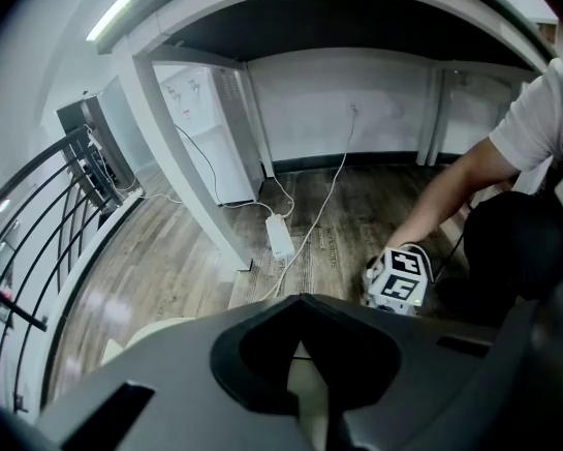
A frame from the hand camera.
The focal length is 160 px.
**What's the depth of the point at 295,114 in this frame, in centimeters? Round it. Number only.**
80

**From the camera, how far is the point at 218,81, in centimeters? Round it. Number only.**
50

**I'm trying to figure out how much farther back the point at 178,215 is than the point at 264,236. Any idea, in centimeters? Round it. Number only.**
31

**Is the distance from the camera to the point at 253,299 smaller than the distance from the camera to the point at 350,297? Yes or no?**
no

